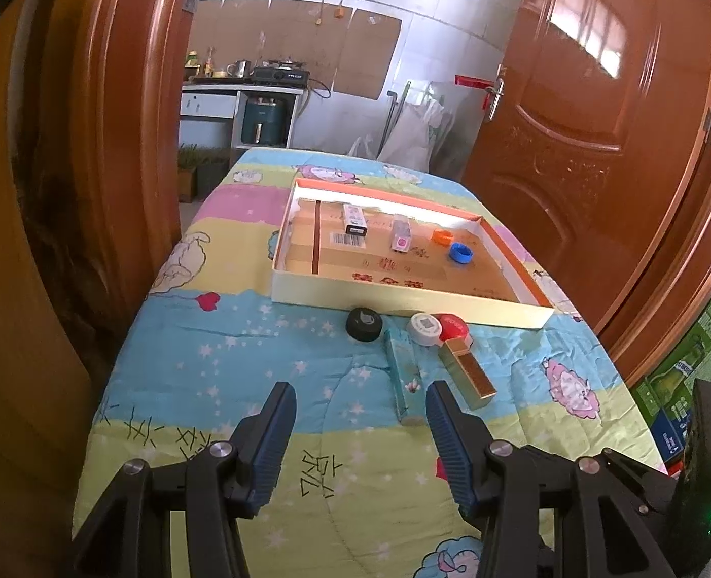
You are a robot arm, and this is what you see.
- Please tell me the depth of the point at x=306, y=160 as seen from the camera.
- I'd say 613 mm.
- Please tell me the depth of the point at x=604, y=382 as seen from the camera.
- I'd say 273 mm.
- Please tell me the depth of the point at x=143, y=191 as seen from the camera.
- I'd say 214 mm.
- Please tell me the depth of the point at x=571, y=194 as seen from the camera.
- I'd say 649 mm.
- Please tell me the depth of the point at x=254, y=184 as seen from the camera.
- I'd say 454 mm.
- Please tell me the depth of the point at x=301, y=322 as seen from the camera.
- I'd say 249 mm.
